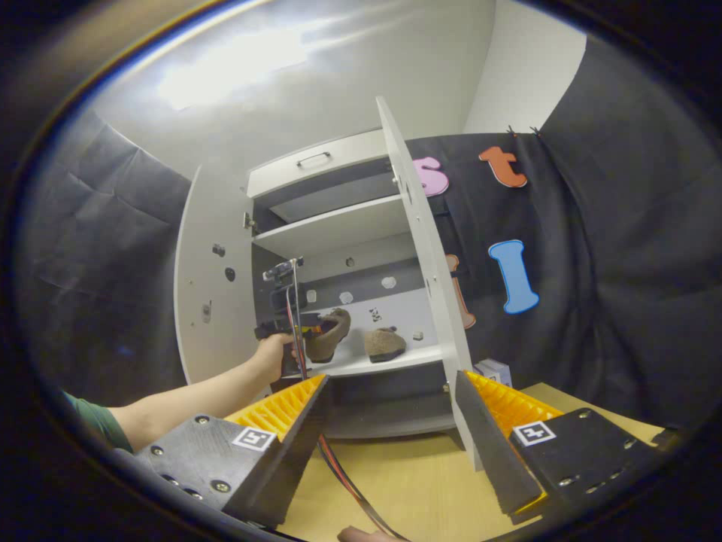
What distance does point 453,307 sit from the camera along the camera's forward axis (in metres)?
0.257

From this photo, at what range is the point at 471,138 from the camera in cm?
95.9

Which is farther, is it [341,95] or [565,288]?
[341,95]

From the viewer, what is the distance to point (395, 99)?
1.496 meters

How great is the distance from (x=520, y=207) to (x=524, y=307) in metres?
0.479

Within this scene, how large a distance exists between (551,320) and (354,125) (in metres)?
2.127

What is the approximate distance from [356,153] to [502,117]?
1.354 meters

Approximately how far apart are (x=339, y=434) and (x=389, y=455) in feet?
0.523

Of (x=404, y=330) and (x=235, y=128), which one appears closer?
(x=404, y=330)

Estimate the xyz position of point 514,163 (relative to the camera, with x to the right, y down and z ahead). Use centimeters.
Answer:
(71.3, -59.6, 87.2)

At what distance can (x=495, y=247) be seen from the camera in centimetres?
82.1

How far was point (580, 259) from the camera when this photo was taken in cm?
69.6

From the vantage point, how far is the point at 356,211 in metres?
0.681

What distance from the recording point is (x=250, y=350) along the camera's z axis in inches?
21.46

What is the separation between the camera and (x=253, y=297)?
25.11 inches

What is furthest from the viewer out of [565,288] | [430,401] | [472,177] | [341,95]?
[341,95]

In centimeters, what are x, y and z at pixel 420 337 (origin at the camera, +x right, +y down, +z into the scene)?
(19.8, 25.8, 77.3)
